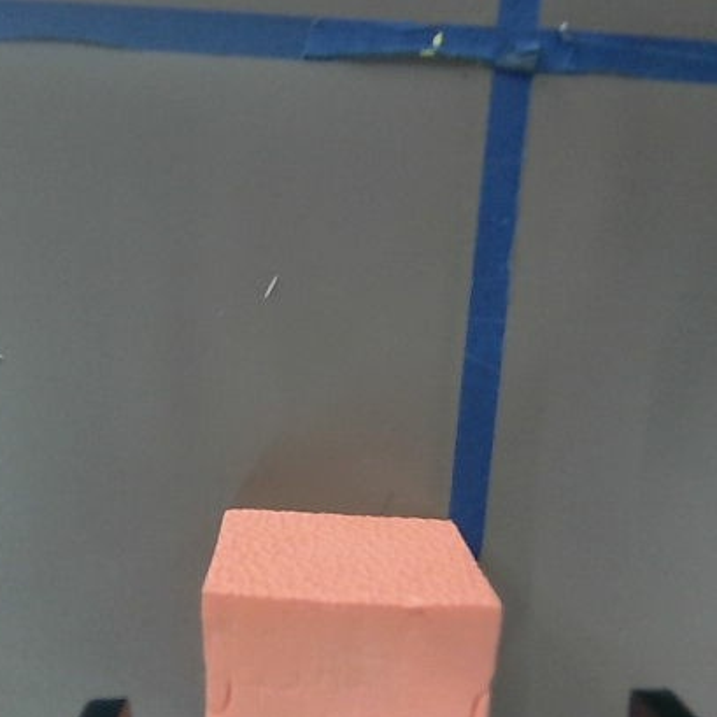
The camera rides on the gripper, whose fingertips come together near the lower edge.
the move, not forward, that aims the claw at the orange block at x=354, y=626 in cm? Left by 0.4 centimetres; up by 1.8 centimetres
